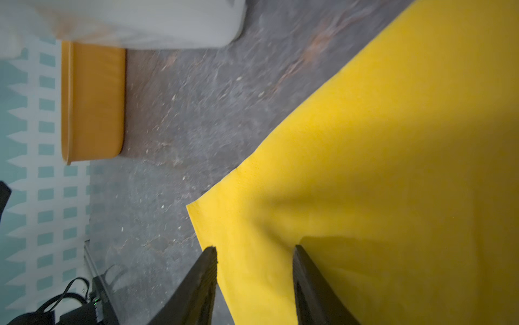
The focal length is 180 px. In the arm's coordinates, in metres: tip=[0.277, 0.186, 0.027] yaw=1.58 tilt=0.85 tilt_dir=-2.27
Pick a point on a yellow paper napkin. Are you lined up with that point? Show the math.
Yellow paper napkin: at (393, 141)
Spot straight below the gripper: (268, 249)
Offset right in the picture: about 0.059 m
Offset up in the picture: about 0.054 m
Picture right, in the arm's axes = (cos(yaw), sin(yaw)) = (cos(1.58), sin(1.58)) = (-0.009, 1.000)
Picture up, in the arm's axes = (-sin(yaw), cos(yaw)) = (-1.000, -0.009)
Move = offset right * picture right + offset up * picture up = 0.059 * (-0.009, 1.000) + 0.054 * (-1.000, -0.009) = (-0.055, 0.059) m
New position = tip + move = (0.277, 0.186) + (-0.055, 0.059) = (0.222, 0.245) m
Distance to move = sqrt((-0.055)^2 + 0.059^2) = 0.081 m
Lined up (within 0.02 m)? 0.081 >= 0.02, so no
